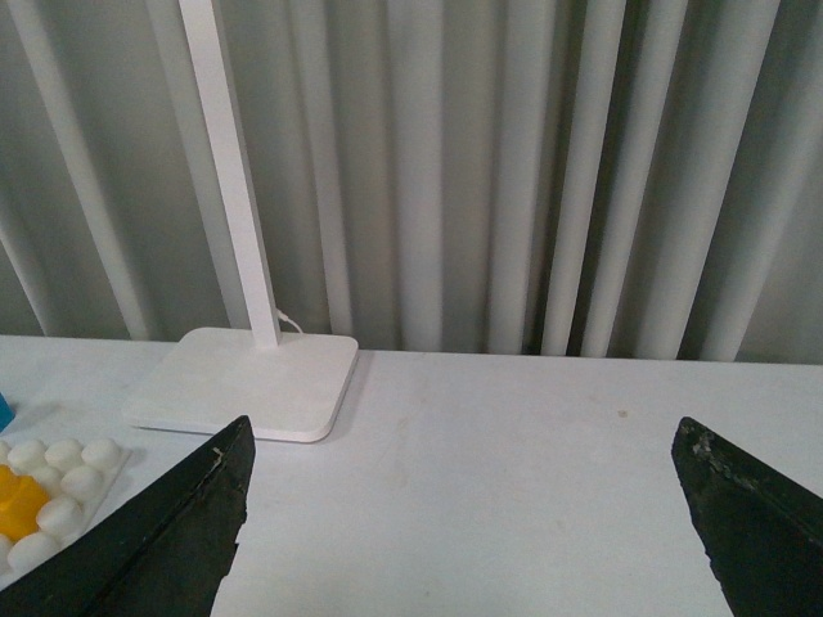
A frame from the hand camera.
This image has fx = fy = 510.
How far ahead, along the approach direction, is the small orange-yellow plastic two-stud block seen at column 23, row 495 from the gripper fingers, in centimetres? Estimated 17.3 cm.
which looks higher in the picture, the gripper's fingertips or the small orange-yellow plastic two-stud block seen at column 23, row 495 The gripper's fingertips are higher in the picture.
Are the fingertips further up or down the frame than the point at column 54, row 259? In the frame, the fingertips appear further down.
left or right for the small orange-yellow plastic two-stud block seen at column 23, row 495 Confirmed: left.
